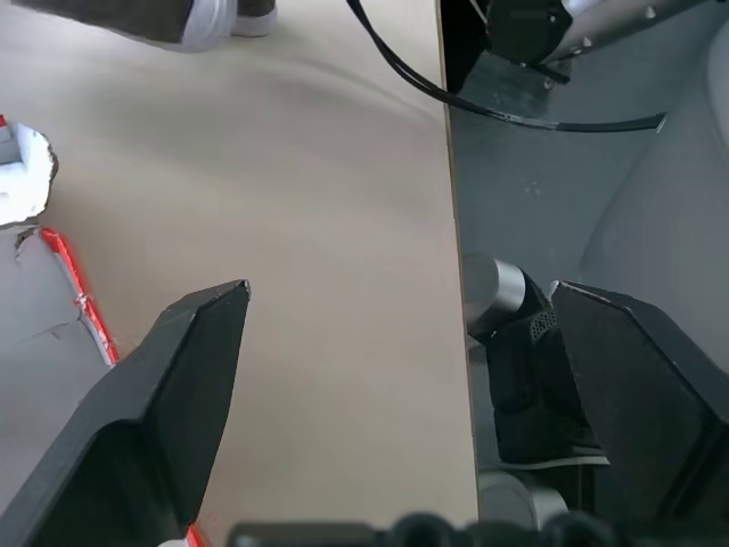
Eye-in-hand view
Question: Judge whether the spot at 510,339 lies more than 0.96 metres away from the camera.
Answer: no

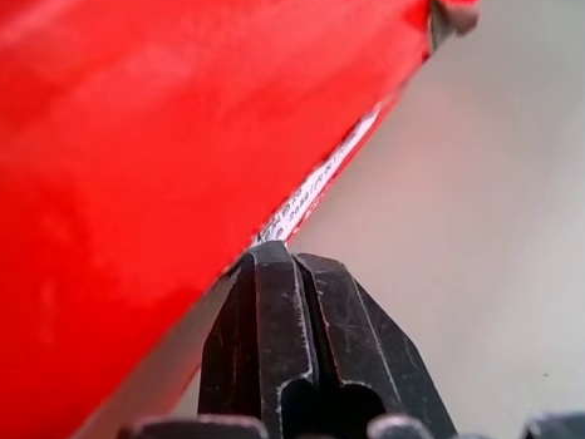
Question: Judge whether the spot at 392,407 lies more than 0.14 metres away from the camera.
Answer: no

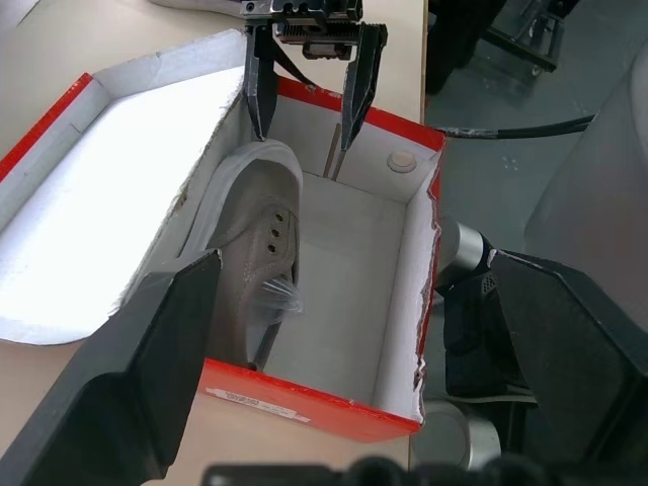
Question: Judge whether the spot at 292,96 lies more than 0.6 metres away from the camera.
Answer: no

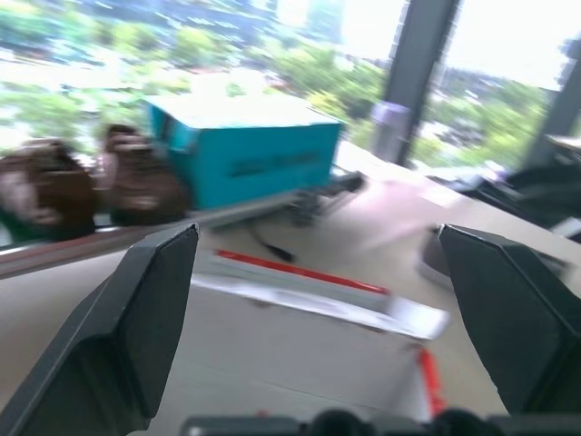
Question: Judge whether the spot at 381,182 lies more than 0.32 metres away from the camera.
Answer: yes

